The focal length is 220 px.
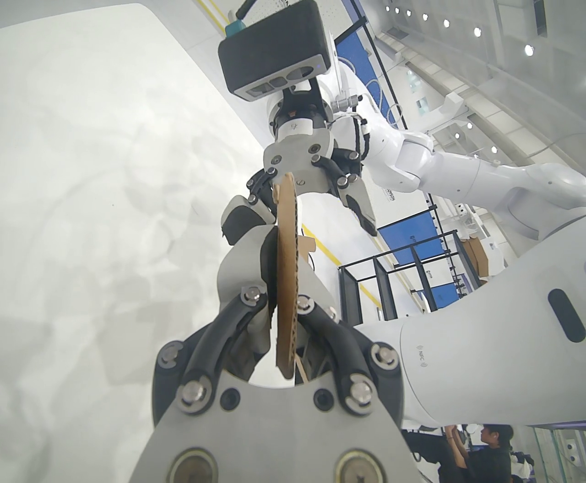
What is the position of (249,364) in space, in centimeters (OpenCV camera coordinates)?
(-1.3, 5.0, 9.1)

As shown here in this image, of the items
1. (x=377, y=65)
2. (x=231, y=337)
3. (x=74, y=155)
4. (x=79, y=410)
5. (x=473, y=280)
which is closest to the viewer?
(x=231, y=337)

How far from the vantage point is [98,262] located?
0.703 feet

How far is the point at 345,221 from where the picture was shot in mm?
3131

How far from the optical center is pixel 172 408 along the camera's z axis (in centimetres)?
5.6

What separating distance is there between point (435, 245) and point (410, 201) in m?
0.816

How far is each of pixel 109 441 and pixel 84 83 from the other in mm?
397

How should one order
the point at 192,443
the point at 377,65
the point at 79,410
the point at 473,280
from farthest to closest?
the point at 377,65 → the point at 473,280 → the point at 79,410 → the point at 192,443

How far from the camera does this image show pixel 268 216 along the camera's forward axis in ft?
0.743

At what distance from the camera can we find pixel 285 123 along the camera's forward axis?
22.4 centimetres

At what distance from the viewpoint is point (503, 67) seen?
3.318 meters

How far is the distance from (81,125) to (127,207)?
0.109 metres

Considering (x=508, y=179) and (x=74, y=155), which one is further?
(x=508, y=179)

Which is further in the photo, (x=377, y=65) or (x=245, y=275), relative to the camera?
(x=377, y=65)

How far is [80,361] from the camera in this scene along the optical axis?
0.581ft

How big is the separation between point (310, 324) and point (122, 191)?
28.2 cm

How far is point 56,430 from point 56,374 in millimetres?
43

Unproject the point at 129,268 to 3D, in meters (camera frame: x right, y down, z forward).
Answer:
(-0.166, 0.025, 0.237)

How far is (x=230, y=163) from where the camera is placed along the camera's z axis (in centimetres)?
45.6

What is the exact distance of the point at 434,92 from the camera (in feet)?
14.741

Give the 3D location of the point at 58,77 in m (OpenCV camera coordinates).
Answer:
(-0.261, -0.199, 0.228)

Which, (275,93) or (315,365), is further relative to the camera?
(275,93)

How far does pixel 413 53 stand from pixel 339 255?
18.236 ft
